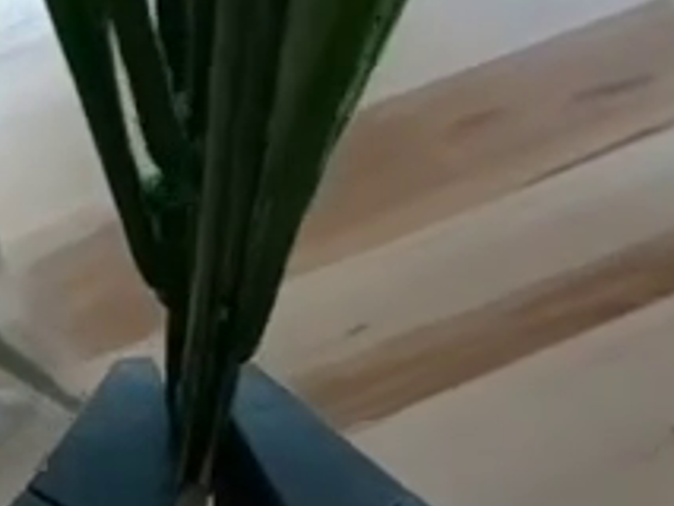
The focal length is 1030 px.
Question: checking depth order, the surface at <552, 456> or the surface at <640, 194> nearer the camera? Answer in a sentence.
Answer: The surface at <552, 456> is closer.

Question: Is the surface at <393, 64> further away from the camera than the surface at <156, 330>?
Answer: yes

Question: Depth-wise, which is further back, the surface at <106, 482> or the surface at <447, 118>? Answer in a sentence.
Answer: The surface at <447, 118> is farther.

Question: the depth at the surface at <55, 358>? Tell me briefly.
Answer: Roughly 25.9 centimetres.

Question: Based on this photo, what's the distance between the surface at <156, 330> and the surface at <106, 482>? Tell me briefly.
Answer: Roughly 19.5 centimetres.

